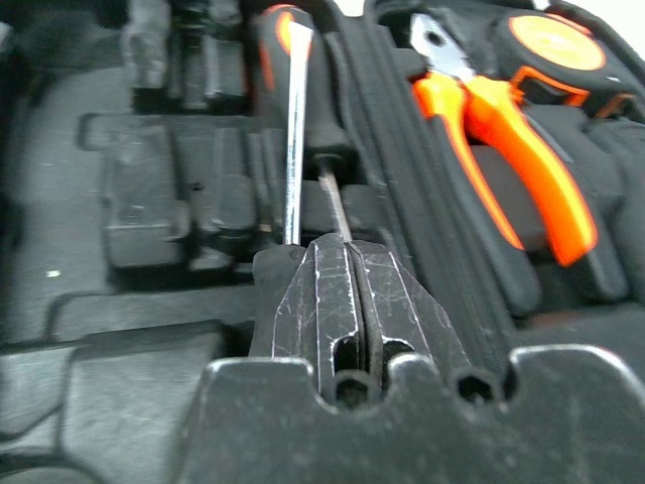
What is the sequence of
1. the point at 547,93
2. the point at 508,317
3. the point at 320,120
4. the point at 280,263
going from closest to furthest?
the point at 280,263 → the point at 508,317 → the point at 320,120 → the point at 547,93

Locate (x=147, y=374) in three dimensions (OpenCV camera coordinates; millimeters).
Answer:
(-39, 31, 90)

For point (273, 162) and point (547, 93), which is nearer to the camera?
point (273, 162)

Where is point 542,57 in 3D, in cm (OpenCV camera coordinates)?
(10.1, -8.1, 17.7)

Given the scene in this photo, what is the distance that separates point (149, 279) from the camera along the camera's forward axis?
111 millimetres

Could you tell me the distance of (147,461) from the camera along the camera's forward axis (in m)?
0.08

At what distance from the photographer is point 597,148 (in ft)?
0.52

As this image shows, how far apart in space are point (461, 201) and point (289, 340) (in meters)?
0.09

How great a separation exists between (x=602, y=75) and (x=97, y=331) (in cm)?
22.7

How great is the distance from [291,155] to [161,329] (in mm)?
65

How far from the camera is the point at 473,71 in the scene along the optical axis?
0.18 m

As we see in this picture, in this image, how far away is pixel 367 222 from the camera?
123mm

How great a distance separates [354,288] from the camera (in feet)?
0.23

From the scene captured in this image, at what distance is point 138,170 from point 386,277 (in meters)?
0.09

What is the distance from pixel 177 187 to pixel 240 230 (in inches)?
0.98

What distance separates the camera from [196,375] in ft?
0.30

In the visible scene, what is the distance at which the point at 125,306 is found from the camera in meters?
0.11

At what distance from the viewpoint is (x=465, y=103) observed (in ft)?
0.53

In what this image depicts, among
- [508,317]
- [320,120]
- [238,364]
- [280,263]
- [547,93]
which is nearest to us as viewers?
[238,364]

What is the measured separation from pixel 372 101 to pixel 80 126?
107 mm

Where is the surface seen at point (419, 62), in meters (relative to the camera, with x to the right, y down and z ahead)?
(0.044, -0.075, 0.170)

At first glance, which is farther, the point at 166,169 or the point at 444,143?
the point at 444,143
